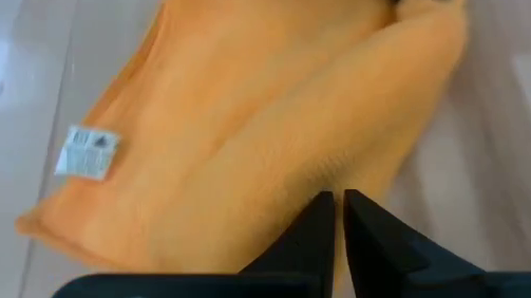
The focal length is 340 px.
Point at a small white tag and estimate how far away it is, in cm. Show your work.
Location: (91, 144)
Edge pixels: (81, 175), (94, 130)
Apparent size = √((94 − 81)² + (175 − 130)²) = 47 px
Physical size ≈ 1.9 cm
Distance = focal length × physical size / apparent size = 340 × 1.9 / 47 = 13.7 cm
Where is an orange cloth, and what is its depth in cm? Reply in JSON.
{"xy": [212, 100], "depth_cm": 13.8}
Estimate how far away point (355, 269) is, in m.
0.09
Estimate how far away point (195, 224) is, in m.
0.11
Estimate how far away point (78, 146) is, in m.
0.14
